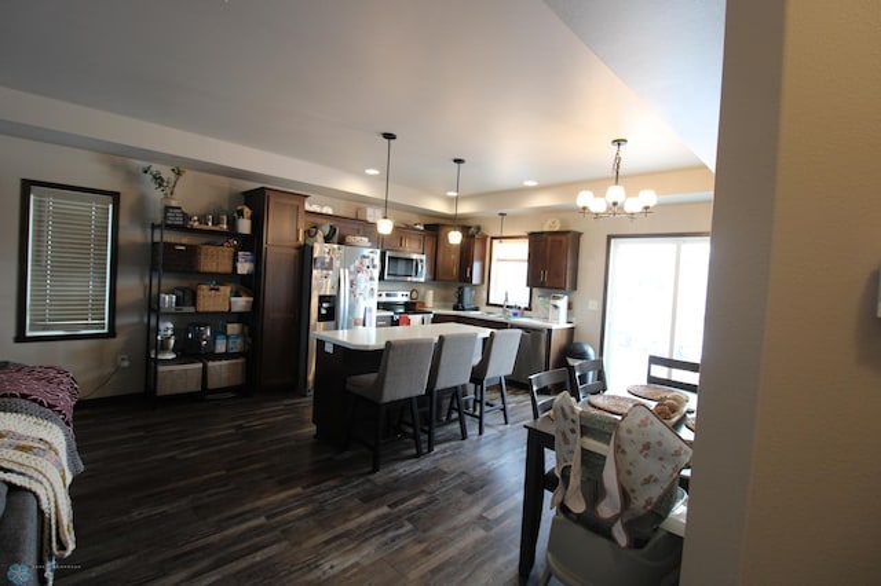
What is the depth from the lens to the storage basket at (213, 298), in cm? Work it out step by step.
Opposite edges: (195, 297), (230, 297)
Physical size parallel to the image plane ≈ 37.7 cm
Size in pixels = 230 - 195 = 35 px
Focal length ≈ 410 px
Depth = focal length · physical size / size in pixels = 410 · 37.7 / 35 = 441.6 cm
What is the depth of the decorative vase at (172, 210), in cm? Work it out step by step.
Opposite edges: (173, 195), (173, 225)
Physical size parallel to the image plane ≈ 30.0 cm
Size in pixels = 225 - 195 = 30 px
Depth = focal length · physical size / size in pixels = 410 · 30.0 / 30 = 410.0 cm
